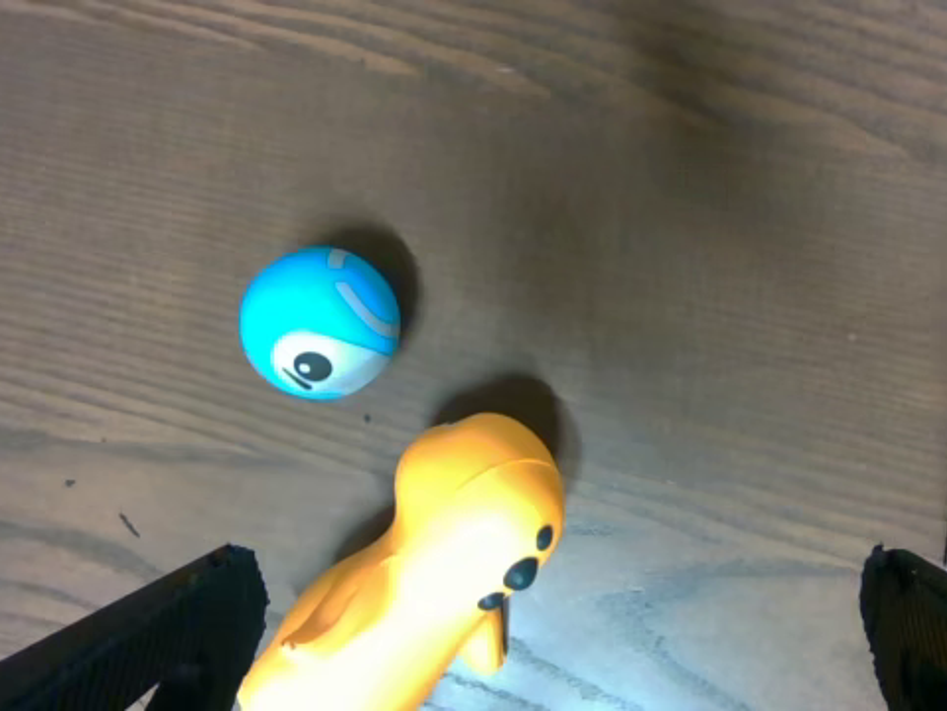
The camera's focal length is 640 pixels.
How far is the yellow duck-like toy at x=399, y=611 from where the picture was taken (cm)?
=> 21.2cm
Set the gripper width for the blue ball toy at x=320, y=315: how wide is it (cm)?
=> 5.5cm
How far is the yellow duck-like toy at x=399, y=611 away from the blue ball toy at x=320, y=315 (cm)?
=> 10.5cm
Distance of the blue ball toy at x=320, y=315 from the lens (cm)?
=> 22.5cm
